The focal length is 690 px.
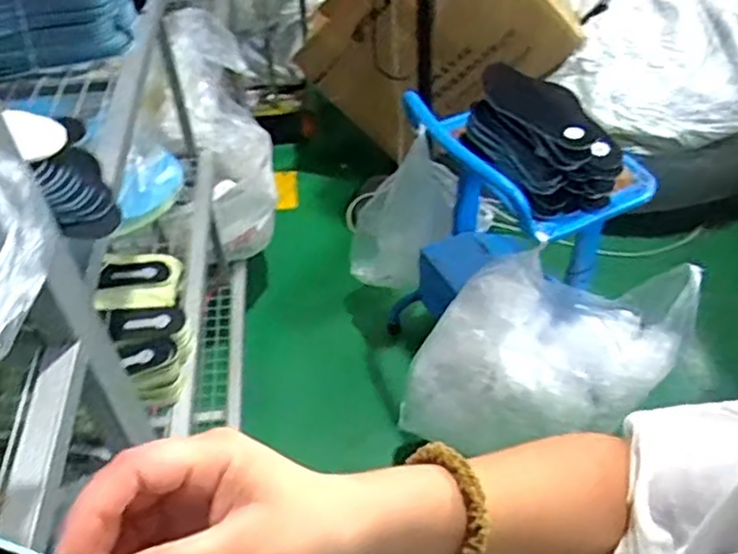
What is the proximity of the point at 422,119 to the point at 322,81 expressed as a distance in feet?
2.483

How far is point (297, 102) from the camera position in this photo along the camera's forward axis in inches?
82.70

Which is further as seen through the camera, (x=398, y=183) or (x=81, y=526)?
(x=398, y=183)

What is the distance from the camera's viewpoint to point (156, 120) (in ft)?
4.134

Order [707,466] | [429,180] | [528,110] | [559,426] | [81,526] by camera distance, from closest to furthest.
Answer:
[81,526] < [707,466] < [528,110] < [559,426] < [429,180]

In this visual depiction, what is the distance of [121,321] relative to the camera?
96.7 centimetres

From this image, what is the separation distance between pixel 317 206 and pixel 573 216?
102.6cm

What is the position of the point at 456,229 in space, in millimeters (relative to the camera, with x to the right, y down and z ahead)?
(195, -106, 1552)

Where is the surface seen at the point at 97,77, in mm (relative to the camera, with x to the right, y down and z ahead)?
(-320, -236, 816)

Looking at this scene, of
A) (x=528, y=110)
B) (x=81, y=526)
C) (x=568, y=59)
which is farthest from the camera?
(x=568, y=59)

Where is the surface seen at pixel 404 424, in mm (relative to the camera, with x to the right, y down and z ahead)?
(71, 290, 1357)

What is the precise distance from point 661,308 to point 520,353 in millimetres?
309

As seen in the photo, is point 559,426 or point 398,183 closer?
point 559,426

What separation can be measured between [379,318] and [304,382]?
9.43 inches

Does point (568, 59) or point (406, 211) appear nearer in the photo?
point (406, 211)

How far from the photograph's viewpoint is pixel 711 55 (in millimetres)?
1610

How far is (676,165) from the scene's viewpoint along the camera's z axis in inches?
67.72

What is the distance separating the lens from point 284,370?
1.637 meters

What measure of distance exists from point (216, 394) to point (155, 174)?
480 millimetres

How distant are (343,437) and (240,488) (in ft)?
4.837

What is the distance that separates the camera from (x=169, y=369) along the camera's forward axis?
90.0 cm

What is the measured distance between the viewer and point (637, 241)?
6.143 ft

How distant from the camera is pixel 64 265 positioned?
53.8 cm
